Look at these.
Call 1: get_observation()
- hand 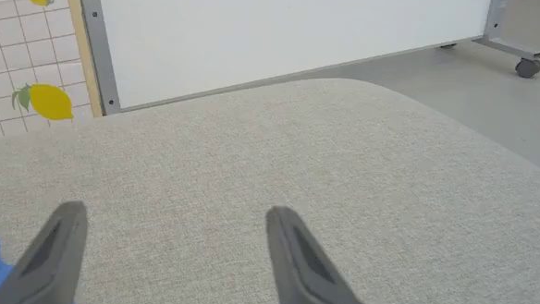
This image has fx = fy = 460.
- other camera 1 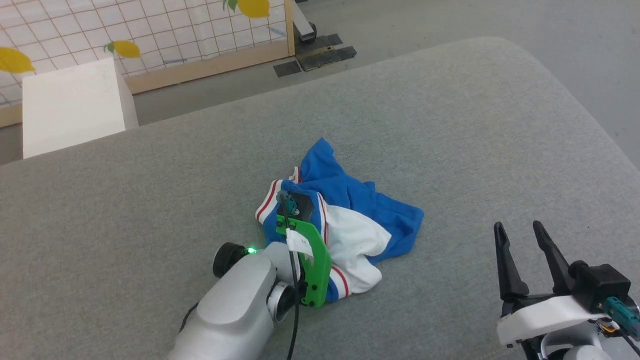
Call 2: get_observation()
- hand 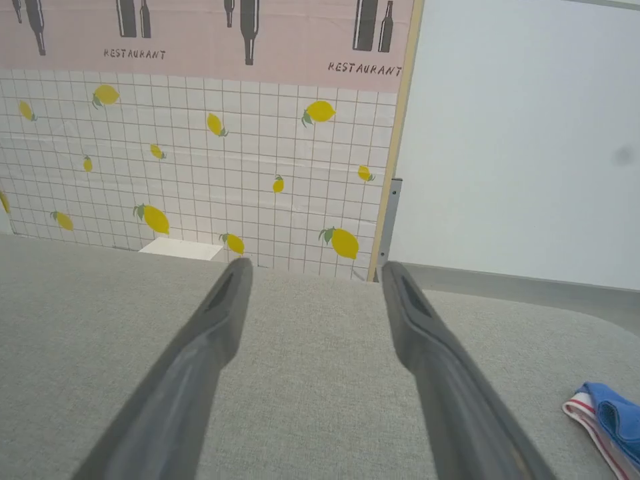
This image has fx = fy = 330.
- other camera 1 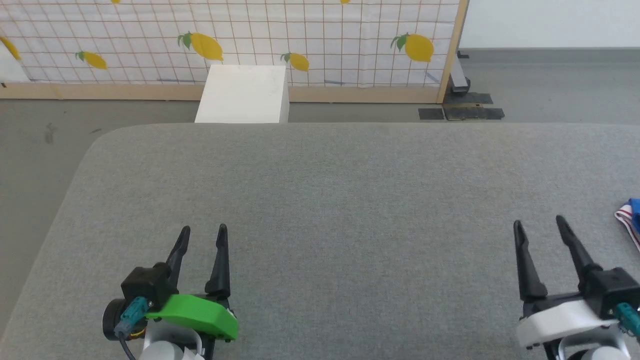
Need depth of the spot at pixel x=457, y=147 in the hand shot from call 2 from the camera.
about 0.909 meters

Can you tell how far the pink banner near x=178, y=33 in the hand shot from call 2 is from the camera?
about 0.719 meters

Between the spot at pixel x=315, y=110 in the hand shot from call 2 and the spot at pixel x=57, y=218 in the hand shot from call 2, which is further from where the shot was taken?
the spot at pixel x=57, y=218 in the hand shot from call 2

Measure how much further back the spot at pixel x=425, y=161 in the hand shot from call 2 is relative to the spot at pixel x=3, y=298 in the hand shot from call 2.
about 0.610 meters

